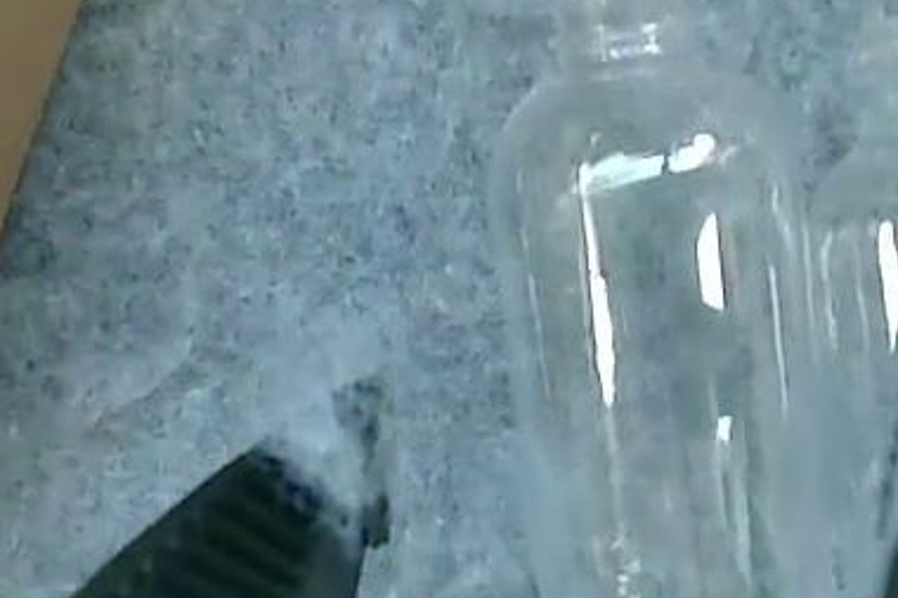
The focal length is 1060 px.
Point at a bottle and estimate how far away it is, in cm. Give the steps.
Location: (651, 237)
Edge pixels: (517, 389), (804, 366)
Size in the image = √((804 - 517)² + (389 - 366)²) = 288 px
True size ≈ 4.4 cm
Distance from the camera = focal length · true size / size in the image = 1060 · 4.4 / 288 = 16.2 cm
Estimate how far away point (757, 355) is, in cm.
16.4
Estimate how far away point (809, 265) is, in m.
0.16
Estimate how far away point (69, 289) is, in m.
0.17
